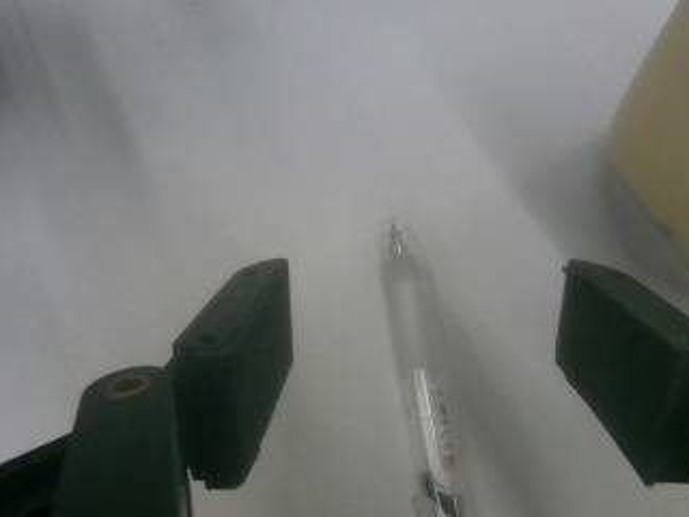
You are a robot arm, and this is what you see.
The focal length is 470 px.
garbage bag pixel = not found
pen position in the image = (418, 365)
